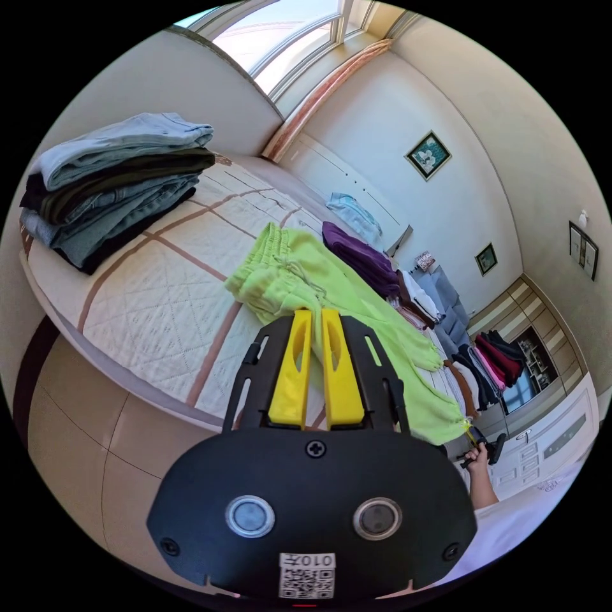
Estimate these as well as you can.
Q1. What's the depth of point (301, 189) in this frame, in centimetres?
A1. Around 148.4 centimetres

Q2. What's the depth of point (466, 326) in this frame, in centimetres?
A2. Around 320.1 centimetres

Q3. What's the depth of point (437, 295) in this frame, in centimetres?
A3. Around 226.8 centimetres

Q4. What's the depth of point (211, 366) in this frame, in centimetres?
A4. Around 21.0 centimetres

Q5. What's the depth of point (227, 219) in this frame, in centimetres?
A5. Around 41.1 centimetres

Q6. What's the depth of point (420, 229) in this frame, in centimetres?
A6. Around 229.5 centimetres

